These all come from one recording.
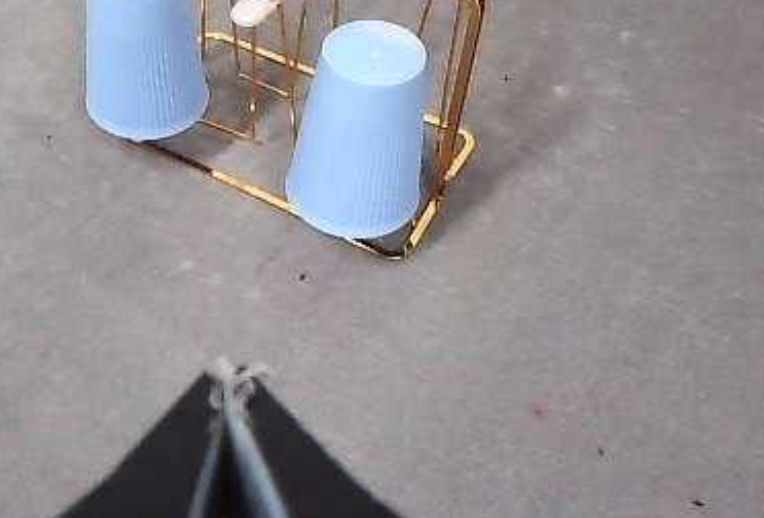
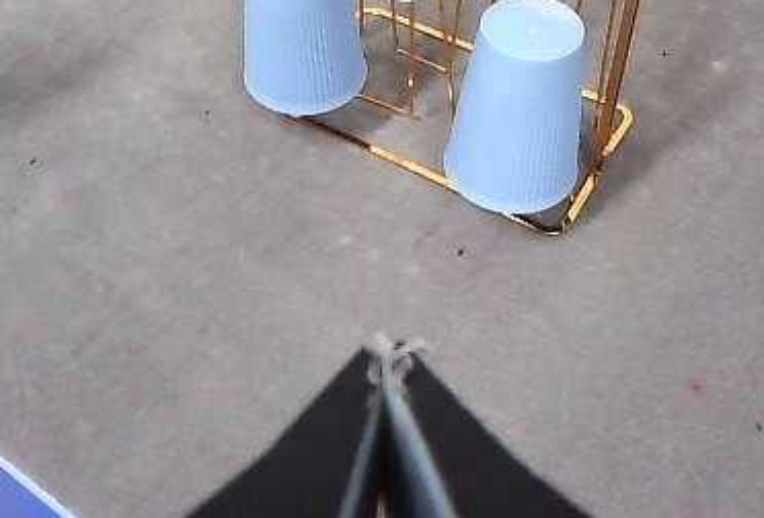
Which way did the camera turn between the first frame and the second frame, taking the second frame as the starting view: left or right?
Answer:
Right.
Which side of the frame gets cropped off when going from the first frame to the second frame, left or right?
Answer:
Right.
